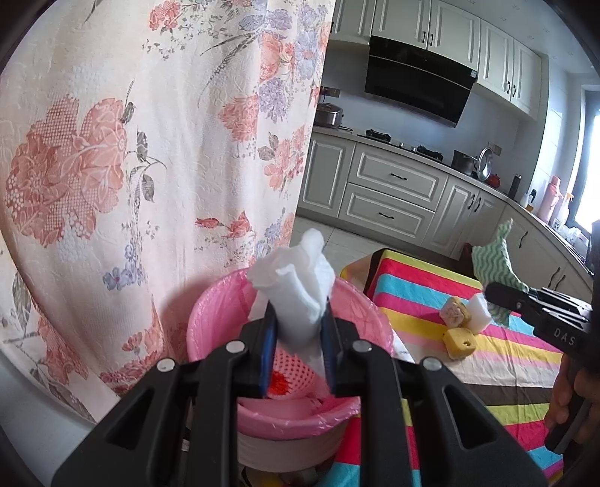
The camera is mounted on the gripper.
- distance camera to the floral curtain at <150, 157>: 18.3 cm
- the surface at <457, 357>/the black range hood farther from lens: The black range hood
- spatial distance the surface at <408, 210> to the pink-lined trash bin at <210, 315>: 172.2 cm
